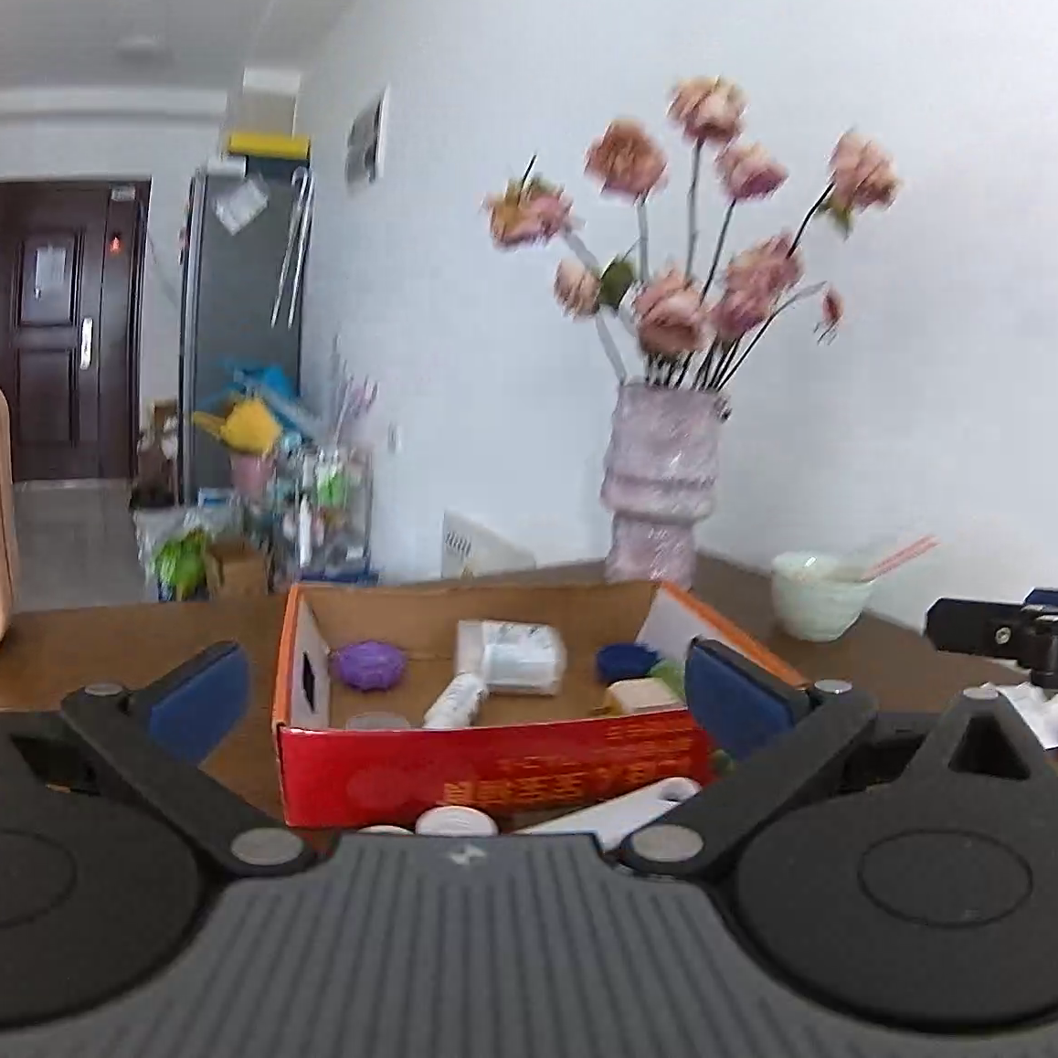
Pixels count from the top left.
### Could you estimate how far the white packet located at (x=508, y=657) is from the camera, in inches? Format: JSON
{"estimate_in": 19.9}

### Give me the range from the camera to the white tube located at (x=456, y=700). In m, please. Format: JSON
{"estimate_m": 0.454}

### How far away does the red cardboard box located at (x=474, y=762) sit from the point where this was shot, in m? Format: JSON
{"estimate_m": 0.348}

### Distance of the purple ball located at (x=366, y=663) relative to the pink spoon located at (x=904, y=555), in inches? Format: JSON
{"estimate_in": 21.2}

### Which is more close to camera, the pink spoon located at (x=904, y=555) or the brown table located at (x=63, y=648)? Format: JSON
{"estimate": "brown table"}

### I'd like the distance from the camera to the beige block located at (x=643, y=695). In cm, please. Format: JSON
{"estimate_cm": 45.6}

